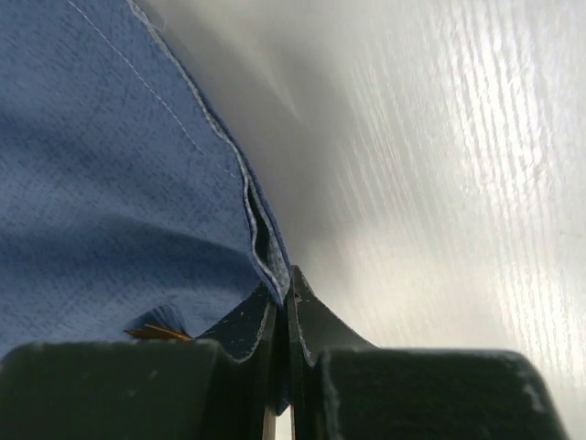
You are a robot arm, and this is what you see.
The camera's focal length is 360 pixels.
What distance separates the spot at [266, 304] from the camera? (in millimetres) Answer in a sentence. In camera coordinates, the spot at [266, 304] has a depth of 100 mm.
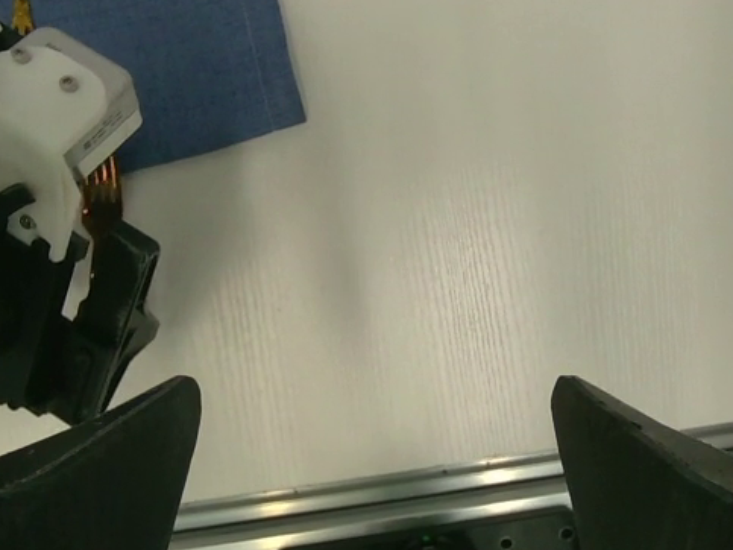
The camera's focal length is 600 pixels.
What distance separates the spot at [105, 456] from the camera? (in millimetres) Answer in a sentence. In camera coordinates, the spot at [105, 456] has a depth of 99 mm.
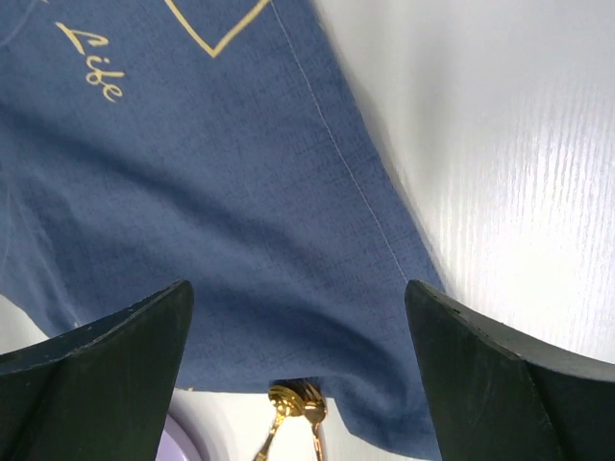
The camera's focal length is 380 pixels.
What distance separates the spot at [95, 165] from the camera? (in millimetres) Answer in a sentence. In camera coordinates, the spot at [95, 165] has a depth of 308 mm.
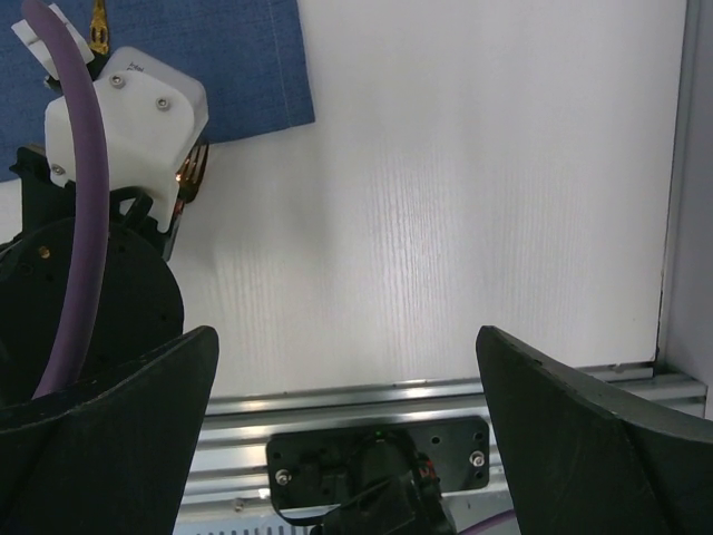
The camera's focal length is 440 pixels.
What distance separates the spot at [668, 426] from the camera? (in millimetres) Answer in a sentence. In camera coordinates, the spot at [668, 426] has a depth of 68 mm.
